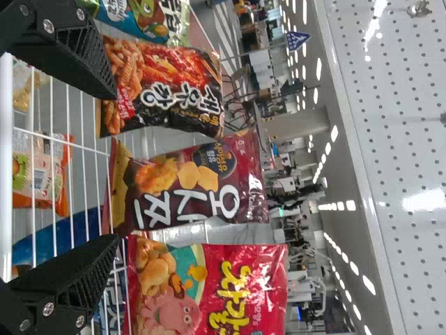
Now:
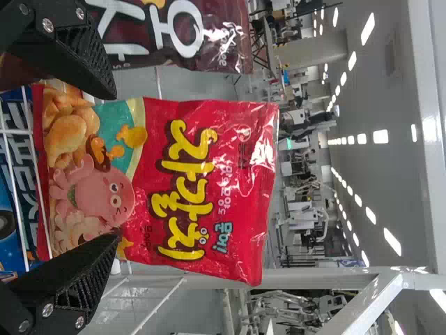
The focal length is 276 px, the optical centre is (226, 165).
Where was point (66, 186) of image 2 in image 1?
[153, 308]
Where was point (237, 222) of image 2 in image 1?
[265, 330]
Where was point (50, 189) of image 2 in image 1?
[142, 310]
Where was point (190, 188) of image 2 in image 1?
[235, 308]
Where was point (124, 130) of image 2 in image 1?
[191, 268]
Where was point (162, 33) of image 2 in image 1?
[216, 207]
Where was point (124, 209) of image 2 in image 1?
[192, 324]
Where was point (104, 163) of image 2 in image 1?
[181, 292]
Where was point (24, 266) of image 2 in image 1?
out of view
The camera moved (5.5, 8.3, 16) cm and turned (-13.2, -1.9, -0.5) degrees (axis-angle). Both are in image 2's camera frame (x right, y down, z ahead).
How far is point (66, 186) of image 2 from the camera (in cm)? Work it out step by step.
In image 1: (153, 308)
Lens distortion: small
Corrected for the turn = (153, 308) rotated by (13.2, 1.9, 0.5) degrees = (168, 233)
Parallax in x = 168 - 66 = 102 px
Pixels from centre = 168 - 226 = -58 px
Depth = (focal length * move right - pixels from centre * move ahead) / parallax = (276 * 5.5 - (-58) * 16) / 102 = (1518 - (-928)) / 102 = 2446 / 102 = 24.0 cm
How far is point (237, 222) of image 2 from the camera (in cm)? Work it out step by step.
In image 1: (265, 330)
Lens distortion: small
Corrected for the turn = (265, 330) rotated by (13.2, 1.9, 0.5) degrees = (269, 254)
Parallax in x = 269 - 237 = 32 px
Pixels from centre = 269 - 226 = 43 px
Depth = (focal length * move right - pixels from centre * move ahead) / parallax = (276 * 5.5 - 43 * 16) / 32 = (1518 - 688) / 32 = 830 / 32 = 25.9 cm
